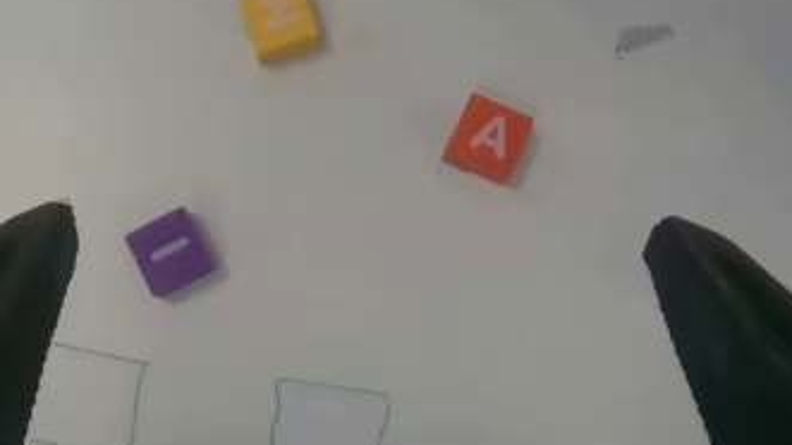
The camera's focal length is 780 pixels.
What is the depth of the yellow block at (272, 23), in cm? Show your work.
Physical size ≈ 2.9 cm
Endpoints: (250, 31), (311, 10)
Apparent size = √((311 - 250)² + (31 - 10)²) = 65 px
Depth = focal length × physical size / apparent size = 780 × 2.9 / 65 = 34.8 cm
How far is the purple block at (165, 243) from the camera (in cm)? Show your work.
Physical size ≈ 3.2 cm
Endpoints: (154, 220), (187, 286)
Apparent size = √((187 - 154)² + (286 - 220)²) = 74 px
Depth = focal length × physical size / apparent size = 780 × 3.2 / 74 = 33.7 cm
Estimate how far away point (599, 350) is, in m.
0.344
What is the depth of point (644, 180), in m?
0.352
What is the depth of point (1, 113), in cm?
36.5
